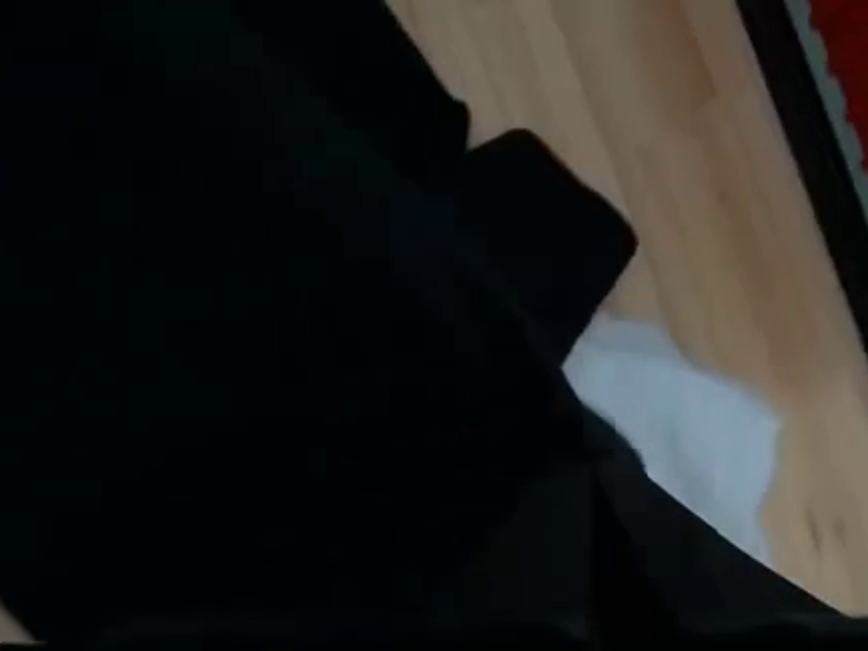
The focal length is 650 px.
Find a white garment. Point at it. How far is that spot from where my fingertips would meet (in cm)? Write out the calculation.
Where the fingertips would meet: at (586, 476), depth ≈ 10.9 cm
White garment: at (700, 429), depth ≈ 38.7 cm
Forward = object depth − fingertip depth = 38.7 − 10.9 = 27.8 cm
Right of the fingertips ≈ 9.5 cm
Down from the fingertips ≈ 2.0 cm
Total distance = √(forward² + right² + down²) = √(27.8² + 9.5² + 2.0²) = 29.4 cm
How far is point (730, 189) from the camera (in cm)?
42.0
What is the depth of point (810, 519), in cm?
40.4
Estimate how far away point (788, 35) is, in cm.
43.1
